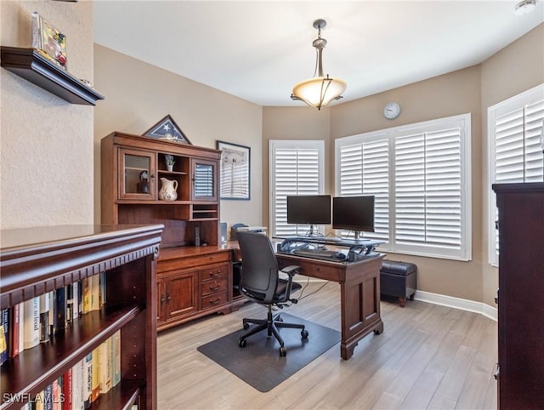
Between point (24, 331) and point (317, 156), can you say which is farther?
point (317, 156)

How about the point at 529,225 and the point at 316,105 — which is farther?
the point at 316,105

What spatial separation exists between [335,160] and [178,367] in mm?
3587

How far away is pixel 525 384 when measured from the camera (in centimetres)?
119

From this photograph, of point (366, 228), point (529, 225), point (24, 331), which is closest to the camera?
point (24, 331)

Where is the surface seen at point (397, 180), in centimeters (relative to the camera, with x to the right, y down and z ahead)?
(178, -34, 394)

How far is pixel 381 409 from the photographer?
5.89ft

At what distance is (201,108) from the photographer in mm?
3752

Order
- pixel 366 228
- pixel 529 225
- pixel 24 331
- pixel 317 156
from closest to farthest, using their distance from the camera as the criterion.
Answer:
pixel 24 331
pixel 529 225
pixel 366 228
pixel 317 156

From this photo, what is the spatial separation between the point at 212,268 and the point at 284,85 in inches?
102

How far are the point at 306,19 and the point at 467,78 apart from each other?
2.28 meters

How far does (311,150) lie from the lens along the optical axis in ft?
15.1

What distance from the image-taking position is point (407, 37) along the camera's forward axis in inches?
108

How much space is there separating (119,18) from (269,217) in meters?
3.07

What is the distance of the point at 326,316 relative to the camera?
3242 mm

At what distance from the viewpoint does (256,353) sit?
8.10 ft

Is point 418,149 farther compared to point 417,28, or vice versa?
point 418,149

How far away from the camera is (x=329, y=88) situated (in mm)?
2535

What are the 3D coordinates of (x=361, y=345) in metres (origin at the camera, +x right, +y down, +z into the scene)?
(0.84, 1.31, 2.60)

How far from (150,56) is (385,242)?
3.82 metres

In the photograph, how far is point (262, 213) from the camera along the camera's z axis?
178 inches

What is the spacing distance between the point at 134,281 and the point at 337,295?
335 cm

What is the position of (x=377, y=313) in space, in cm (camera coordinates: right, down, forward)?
(108, 110, 283)
